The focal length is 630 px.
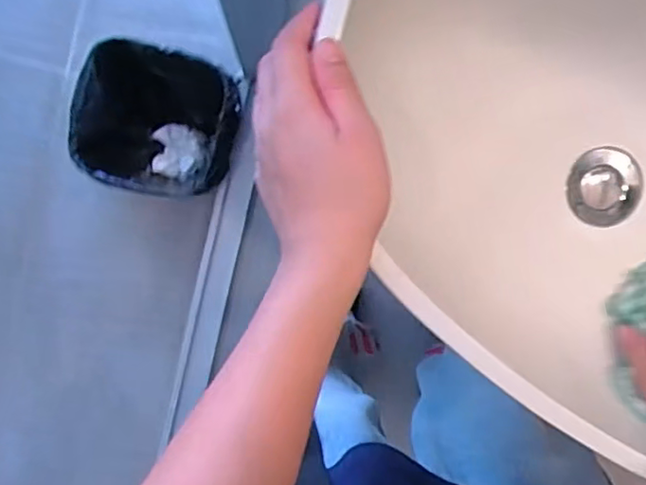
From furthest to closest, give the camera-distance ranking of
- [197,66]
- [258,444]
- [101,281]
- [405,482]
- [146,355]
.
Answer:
[146,355] → [101,281] → [197,66] → [405,482] → [258,444]

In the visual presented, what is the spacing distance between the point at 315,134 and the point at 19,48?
111.6cm

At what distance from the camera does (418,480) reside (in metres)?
0.392

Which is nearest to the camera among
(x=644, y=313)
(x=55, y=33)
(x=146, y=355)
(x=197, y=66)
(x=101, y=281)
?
(x=644, y=313)

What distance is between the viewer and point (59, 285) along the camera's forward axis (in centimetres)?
129.0

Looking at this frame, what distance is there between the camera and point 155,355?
58.92 inches

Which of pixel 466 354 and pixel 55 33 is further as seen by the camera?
pixel 55 33

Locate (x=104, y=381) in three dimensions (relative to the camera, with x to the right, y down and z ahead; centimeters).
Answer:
(-52.0, 33.1, 149.2)

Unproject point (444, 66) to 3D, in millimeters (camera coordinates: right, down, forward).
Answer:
(92, -133, 473)

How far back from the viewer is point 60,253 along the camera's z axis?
1255mm

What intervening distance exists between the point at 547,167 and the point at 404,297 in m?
0.231

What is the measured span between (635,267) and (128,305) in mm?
1106

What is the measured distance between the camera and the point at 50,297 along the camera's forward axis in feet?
4.311

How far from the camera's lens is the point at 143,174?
110.1 cm

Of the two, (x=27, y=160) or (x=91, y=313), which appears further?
(x=91, y=313)

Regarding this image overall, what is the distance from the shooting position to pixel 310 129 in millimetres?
298

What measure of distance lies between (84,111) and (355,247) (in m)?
0.796

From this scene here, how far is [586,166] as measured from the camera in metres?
0.483

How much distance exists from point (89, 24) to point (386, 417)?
0.908 metres

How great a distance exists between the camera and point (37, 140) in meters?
1.196

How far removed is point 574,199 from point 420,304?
0.736 ft

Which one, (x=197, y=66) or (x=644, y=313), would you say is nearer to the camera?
(x=644, y=313)

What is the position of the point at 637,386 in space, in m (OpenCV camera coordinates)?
(0.215, 0.098, 0.430)
